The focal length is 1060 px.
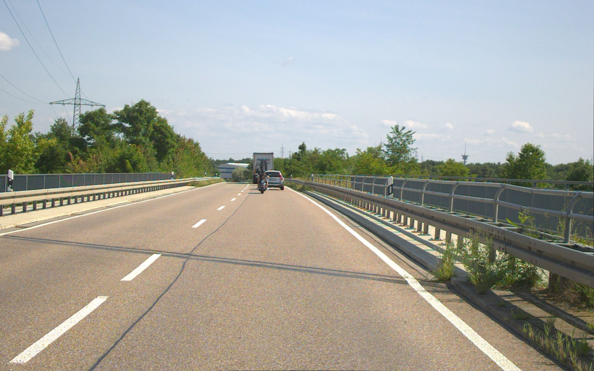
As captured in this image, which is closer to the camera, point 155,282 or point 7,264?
point 155,282

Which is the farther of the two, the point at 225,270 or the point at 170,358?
the point at 225,270

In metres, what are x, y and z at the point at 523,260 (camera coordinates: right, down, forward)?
(2.70, 0.92, 12.54)

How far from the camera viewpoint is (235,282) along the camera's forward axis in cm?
1449

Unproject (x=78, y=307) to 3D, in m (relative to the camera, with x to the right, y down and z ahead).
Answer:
(-2.43, 1.40, 11.86)

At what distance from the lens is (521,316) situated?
10952mm

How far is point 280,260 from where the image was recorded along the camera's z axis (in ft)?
58.4

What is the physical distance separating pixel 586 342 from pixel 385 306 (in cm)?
326

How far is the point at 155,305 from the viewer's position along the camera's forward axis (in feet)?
39.8

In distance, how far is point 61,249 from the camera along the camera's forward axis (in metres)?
19.8

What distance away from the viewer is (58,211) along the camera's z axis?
111 ft

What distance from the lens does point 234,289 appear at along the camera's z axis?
539 inches

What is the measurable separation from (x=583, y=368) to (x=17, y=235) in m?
17.7

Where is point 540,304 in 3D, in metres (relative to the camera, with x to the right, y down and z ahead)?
(2.75, 1.37, 11.89)

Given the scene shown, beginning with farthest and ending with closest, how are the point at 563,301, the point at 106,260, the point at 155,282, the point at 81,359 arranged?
the point at 106,260 → the point at 155,282 → the point at 563,301 → the point at 81,359

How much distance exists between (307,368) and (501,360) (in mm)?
1689

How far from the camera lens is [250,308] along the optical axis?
38.8 ft

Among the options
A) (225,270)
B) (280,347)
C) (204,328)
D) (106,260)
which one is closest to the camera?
(280,347)

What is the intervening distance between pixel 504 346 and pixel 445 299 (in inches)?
130

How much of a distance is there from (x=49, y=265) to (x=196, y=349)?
309 inches

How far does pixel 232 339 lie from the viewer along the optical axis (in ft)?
31.9

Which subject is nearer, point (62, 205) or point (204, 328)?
point (204, 328)

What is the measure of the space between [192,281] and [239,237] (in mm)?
8868
